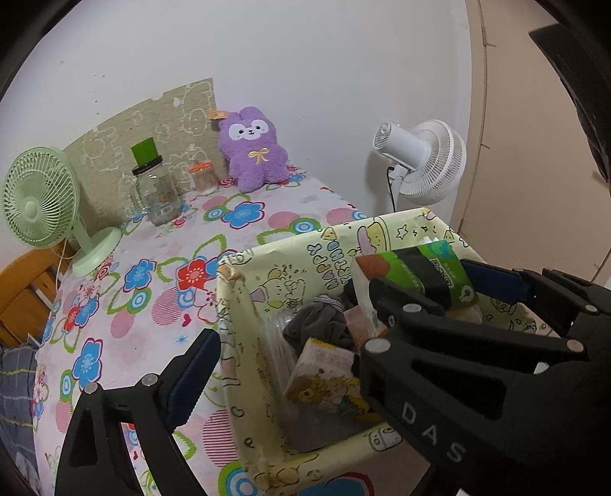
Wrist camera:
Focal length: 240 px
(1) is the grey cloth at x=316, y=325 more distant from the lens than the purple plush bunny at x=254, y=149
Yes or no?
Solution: no
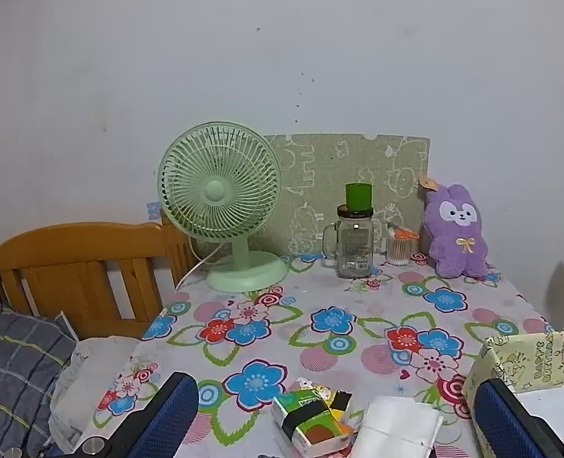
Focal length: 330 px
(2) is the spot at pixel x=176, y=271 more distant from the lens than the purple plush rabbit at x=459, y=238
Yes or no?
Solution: yes
